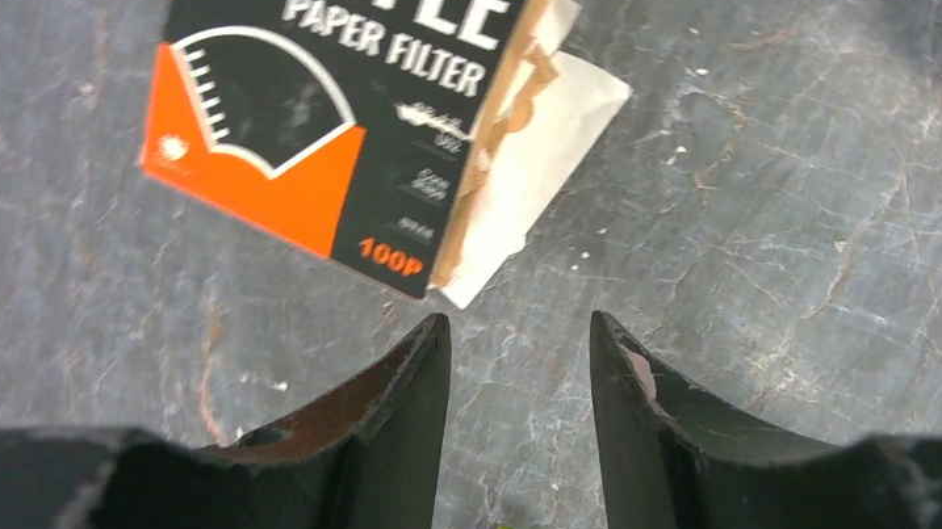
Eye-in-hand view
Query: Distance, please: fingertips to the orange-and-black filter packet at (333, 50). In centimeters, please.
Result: 12 centimeters
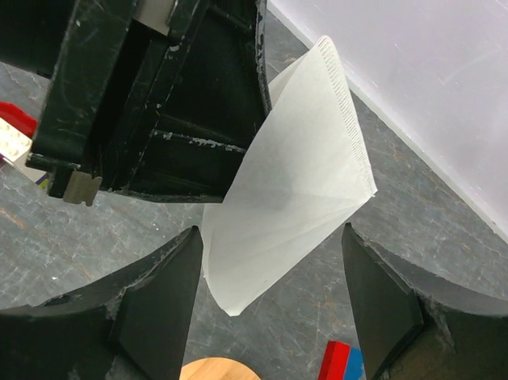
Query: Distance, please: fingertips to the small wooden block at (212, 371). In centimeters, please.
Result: 24 centimeters
